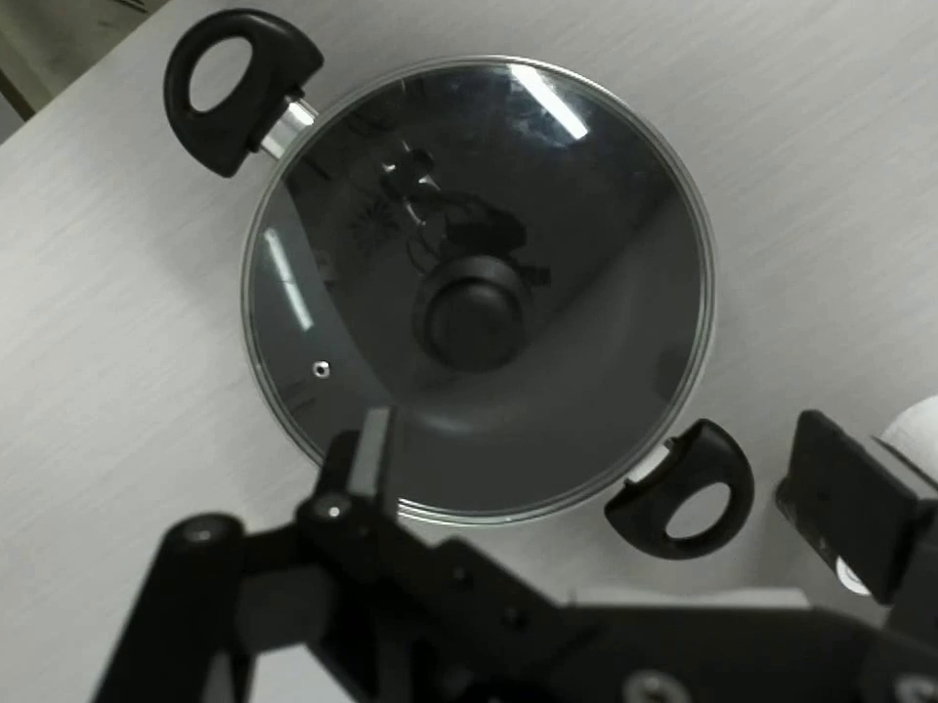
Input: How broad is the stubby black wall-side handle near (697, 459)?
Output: 5.6 cm
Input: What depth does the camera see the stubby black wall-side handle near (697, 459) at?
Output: 39.3 cm
